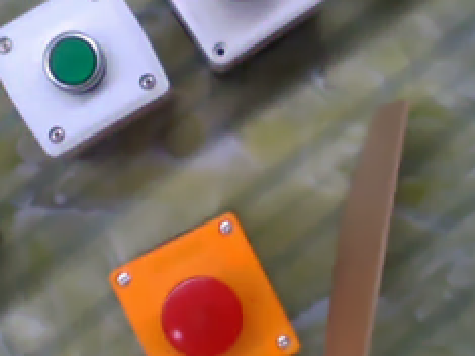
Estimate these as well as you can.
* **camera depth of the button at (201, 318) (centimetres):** 43.5
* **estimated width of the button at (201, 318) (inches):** 1.5
